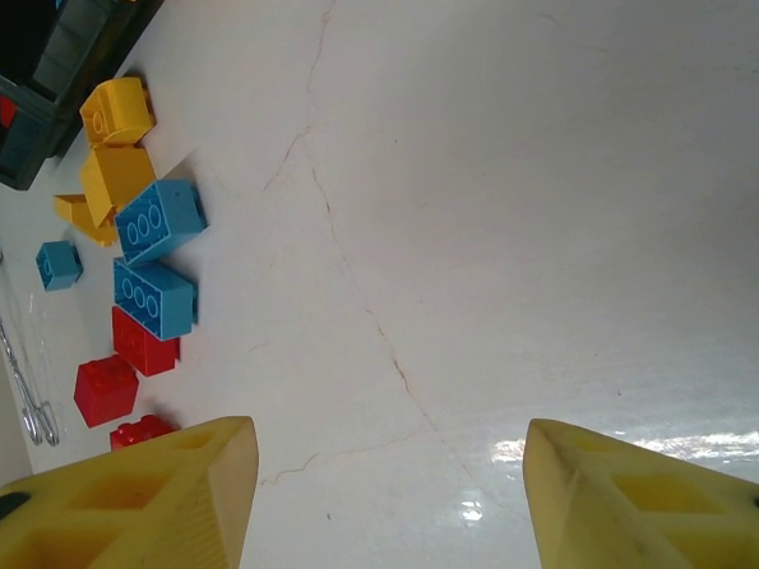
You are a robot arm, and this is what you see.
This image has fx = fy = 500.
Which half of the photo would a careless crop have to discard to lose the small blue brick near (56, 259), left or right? left
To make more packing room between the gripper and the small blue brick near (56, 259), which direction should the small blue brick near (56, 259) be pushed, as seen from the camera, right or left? left
